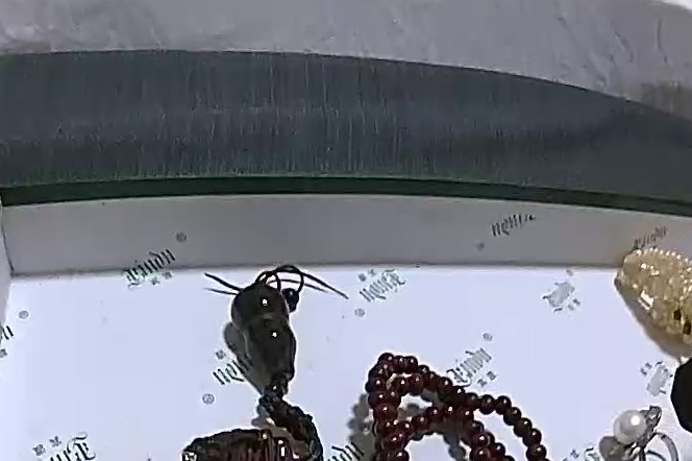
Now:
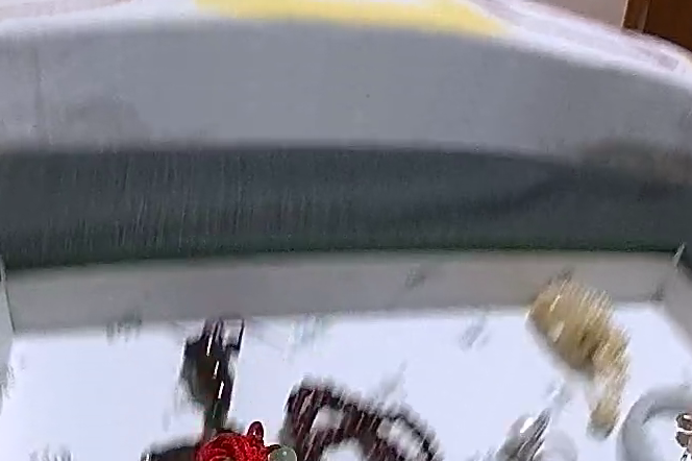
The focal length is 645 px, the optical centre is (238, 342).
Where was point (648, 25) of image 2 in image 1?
out of view
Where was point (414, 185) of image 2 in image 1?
[470, 111]
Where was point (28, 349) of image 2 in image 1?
[29, 299]
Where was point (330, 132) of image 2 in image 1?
[373, 46]
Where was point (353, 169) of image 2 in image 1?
[402, 88]
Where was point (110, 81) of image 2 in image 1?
out of view
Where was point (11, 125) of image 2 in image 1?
[9, 25]
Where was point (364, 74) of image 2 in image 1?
out of view
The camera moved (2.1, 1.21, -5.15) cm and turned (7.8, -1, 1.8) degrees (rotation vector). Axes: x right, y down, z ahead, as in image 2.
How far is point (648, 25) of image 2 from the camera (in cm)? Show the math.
Match in image 1: out of view, so can't triangulate
Estimated depth ≈ 167.3 cm
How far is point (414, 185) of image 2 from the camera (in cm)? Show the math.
Match in image 1: (470, 111)
Lens distortion: too large to triangulate
Estimated depth ≈ 40.3 cm
